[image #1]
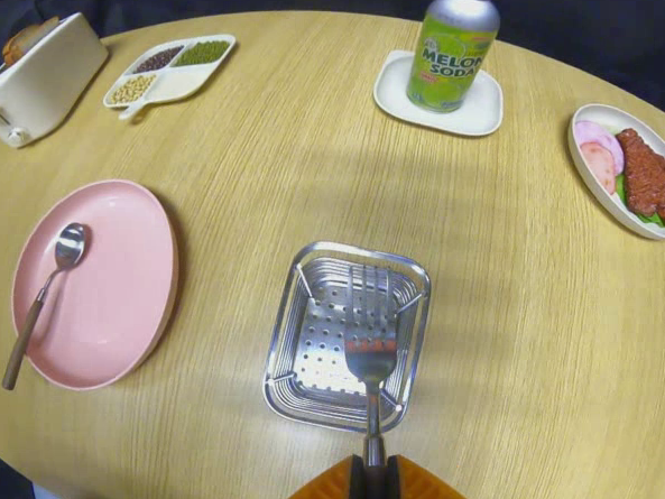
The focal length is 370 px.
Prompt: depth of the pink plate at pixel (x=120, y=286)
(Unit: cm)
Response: 29.2 centimeters

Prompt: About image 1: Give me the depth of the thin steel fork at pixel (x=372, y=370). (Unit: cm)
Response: 15.7 centimeters

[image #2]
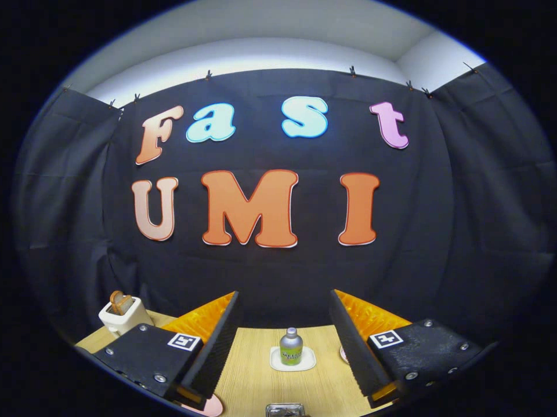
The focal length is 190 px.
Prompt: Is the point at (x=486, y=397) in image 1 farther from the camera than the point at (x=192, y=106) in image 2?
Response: no

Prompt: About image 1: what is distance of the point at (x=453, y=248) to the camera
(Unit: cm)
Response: 29.9 centimeters

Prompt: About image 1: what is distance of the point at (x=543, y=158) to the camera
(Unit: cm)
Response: 33.6 centimeters

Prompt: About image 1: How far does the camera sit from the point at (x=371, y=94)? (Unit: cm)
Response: 37.3 centimeters

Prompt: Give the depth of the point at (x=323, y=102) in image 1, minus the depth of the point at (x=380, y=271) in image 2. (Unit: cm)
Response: -29.4 centimeters

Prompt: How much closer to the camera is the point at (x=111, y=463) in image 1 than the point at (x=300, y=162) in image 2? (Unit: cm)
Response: 41.1 centimeters

